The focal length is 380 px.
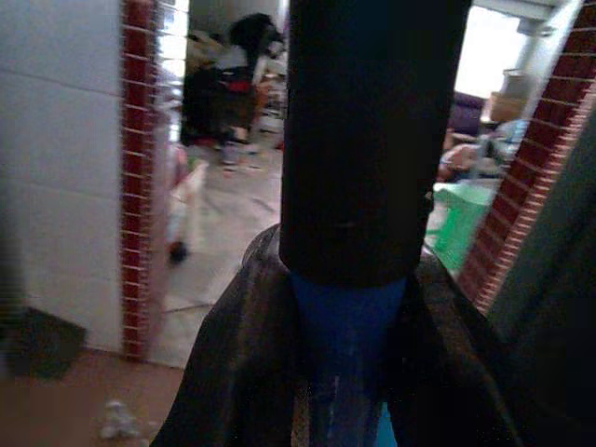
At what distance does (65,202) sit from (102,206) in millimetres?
89

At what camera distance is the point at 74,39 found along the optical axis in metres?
0.730

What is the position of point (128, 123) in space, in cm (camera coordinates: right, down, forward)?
(-36.7, -20.4, 79.0)

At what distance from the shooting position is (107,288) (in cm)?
95.0

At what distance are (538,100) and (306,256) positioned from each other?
3.538ft

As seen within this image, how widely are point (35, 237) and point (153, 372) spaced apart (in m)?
0.456

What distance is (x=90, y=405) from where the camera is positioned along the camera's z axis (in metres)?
0.897

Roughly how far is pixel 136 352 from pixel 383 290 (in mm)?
1121

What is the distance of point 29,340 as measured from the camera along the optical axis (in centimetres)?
94.7

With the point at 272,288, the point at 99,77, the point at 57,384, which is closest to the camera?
the point at 272,288

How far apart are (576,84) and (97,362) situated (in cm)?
134.2

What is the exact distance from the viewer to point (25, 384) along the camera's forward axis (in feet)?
2.989

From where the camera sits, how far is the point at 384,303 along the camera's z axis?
65 mm

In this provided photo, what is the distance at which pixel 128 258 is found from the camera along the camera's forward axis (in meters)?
0.912

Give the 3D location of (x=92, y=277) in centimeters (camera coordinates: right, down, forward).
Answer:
(-52.7, 14.6, 93.9)

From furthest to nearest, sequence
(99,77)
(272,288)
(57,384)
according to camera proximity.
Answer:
(57,384)
(99,77)
(272,288)

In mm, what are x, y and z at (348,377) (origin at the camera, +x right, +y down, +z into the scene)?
(9, 30, 71)

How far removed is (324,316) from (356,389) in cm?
2.0

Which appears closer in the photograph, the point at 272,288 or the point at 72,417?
the point at 272,288

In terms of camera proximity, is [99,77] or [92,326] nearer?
[99,77]

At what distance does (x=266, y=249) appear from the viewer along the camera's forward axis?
73 millimetres

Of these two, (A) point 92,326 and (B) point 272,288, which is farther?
(A) point 92,326

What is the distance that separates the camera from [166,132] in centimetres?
87.6
